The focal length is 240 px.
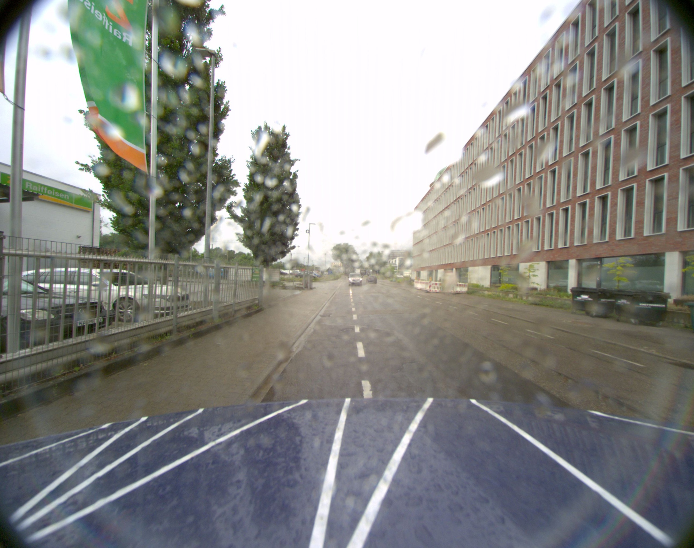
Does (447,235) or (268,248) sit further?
(447,235)

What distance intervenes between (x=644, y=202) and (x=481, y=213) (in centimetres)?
1830

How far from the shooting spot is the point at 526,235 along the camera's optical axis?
72.4 feet

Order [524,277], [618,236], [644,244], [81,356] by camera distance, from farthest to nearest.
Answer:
[524,277] > [618,236] > [644,244] > [81,356]

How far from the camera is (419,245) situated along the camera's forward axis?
6374cm

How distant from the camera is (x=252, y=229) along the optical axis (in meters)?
21.0

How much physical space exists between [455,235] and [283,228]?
29621 mm

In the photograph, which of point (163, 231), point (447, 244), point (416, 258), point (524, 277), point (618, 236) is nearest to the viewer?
point (163, 231)

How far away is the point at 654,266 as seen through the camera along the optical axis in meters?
16.6

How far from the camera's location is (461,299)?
2059 centimetres

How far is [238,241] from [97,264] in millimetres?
18823

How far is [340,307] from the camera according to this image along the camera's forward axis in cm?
1296

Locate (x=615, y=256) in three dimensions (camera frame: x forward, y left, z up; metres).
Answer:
(14.25, -15.62, 1.20)

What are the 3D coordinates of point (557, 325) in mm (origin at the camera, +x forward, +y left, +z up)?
(9785, -8411, -1968)

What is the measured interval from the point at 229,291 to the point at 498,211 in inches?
1162

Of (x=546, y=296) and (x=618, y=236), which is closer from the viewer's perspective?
(x=618, y=236)

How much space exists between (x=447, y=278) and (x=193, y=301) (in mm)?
43285

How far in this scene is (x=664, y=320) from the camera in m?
8.88

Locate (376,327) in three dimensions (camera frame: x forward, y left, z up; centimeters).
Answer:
(792, -90, -164)

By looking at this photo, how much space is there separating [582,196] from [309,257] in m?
21.3

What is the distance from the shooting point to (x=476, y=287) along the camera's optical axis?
26.9m

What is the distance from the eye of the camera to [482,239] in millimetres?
30108
